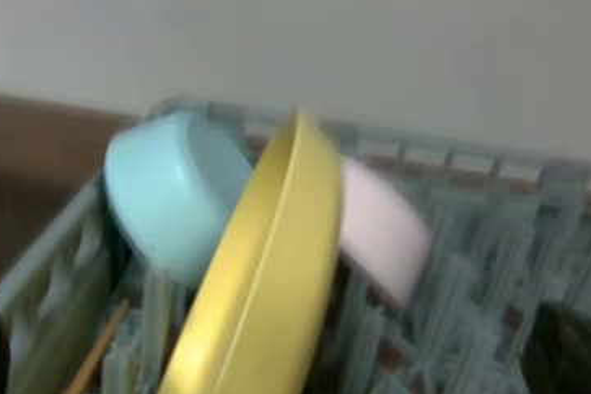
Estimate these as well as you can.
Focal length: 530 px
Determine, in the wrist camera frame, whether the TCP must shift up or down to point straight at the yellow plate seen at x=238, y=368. down
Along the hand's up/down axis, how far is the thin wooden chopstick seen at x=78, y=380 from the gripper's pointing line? 15.5 centimetres down
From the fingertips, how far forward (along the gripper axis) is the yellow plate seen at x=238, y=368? 1.2 centimetres
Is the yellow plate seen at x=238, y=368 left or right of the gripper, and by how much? 0.4 centimetres to the left
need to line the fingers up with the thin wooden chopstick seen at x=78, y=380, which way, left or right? left
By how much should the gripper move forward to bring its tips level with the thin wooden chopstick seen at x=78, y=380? 13.5 centimetres
